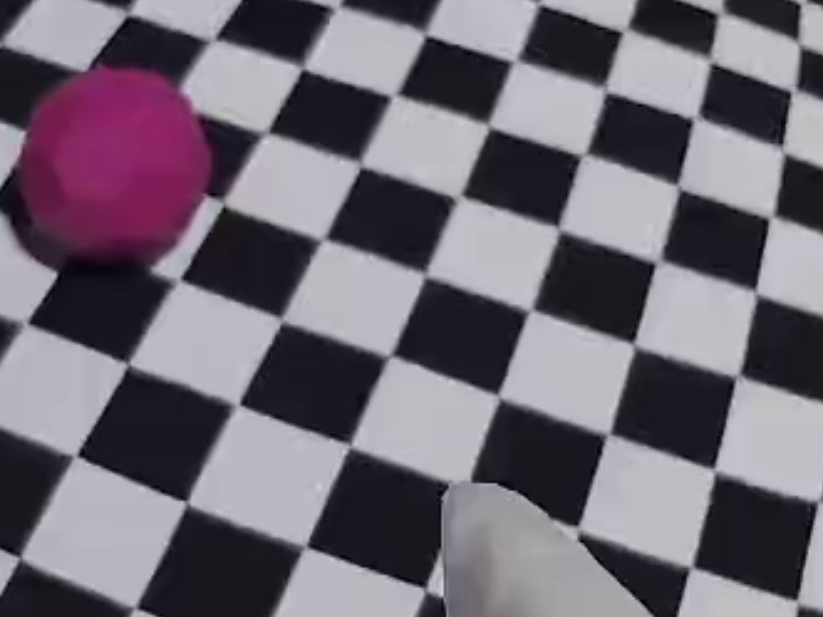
1. Does the ball near (115, 157) measure less than 1 cm from side to side? Answer in JSON.
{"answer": false}
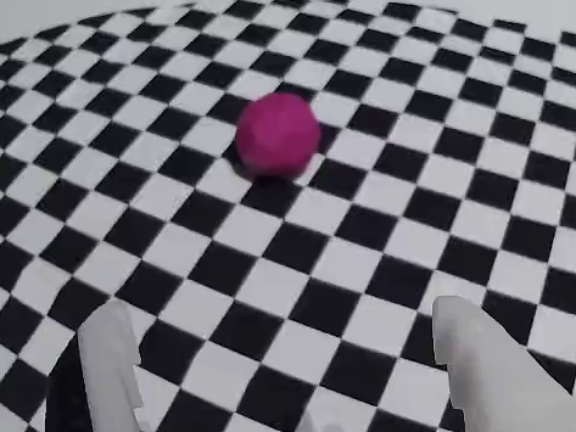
2. Does the pink ball near (278, 135) measure less than 7 cm from side to side? Answer in JSON.
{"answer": true}
